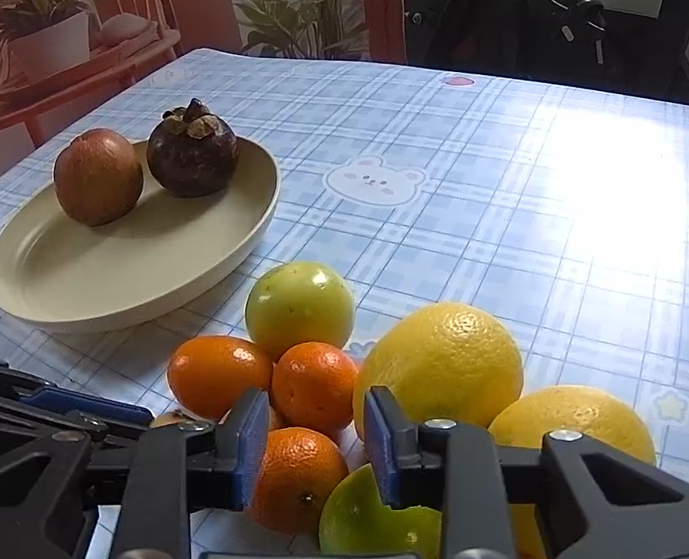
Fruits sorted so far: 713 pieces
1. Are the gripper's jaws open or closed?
The jaws are open, with a gap between them.
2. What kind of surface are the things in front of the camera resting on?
They are on a table with a blue and white checked cover.
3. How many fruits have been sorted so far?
713 pieces
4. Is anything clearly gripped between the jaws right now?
Nothing clearly gripped
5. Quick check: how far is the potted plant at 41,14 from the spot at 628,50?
99.0 centimetres
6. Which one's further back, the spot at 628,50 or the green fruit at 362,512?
The spot at 628,50
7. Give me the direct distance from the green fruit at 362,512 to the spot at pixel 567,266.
17.7 centimetres
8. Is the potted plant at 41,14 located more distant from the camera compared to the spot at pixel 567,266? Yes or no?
Yes
